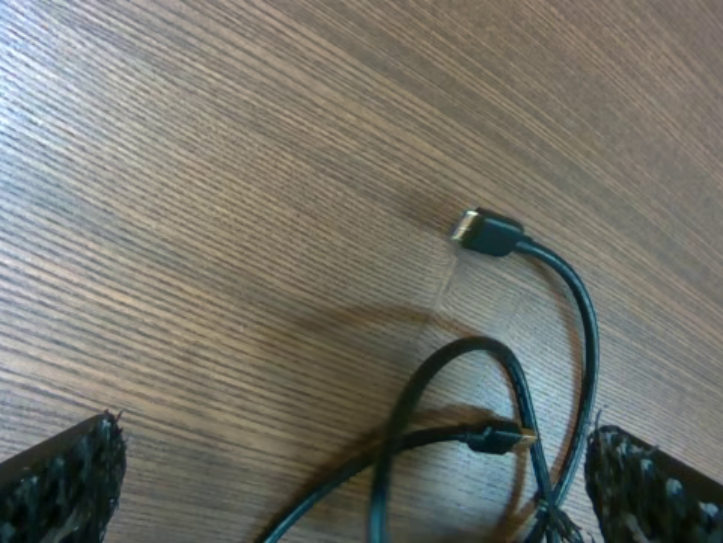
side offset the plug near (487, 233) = 2 inches right
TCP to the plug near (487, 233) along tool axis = 4 inches
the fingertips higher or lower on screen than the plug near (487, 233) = lower
